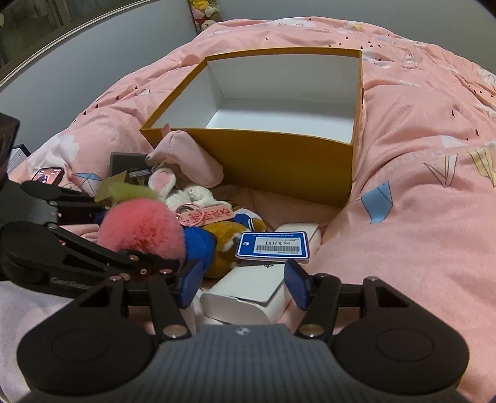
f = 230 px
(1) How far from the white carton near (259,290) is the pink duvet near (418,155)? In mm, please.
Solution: 209 millimeters
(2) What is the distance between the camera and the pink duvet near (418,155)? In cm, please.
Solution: 18.9 centimeters
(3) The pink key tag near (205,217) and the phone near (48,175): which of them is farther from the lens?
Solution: The phone
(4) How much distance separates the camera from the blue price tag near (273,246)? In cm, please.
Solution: 19.2 centimeters
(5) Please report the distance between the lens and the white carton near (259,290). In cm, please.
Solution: 15.5 centimeters
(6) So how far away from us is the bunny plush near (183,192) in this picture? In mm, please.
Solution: 262 millimeters
